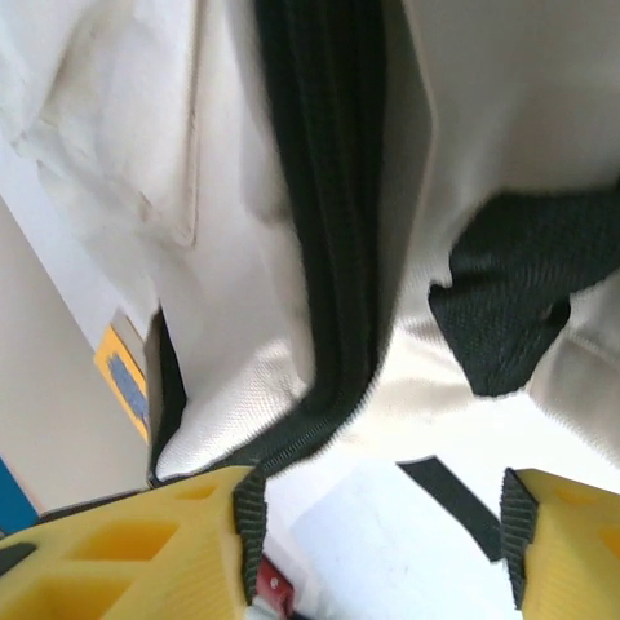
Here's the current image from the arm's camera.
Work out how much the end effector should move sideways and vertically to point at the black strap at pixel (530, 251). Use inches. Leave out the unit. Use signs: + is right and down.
0.9, -1.7
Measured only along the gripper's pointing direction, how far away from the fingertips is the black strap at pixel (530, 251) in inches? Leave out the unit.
0.4
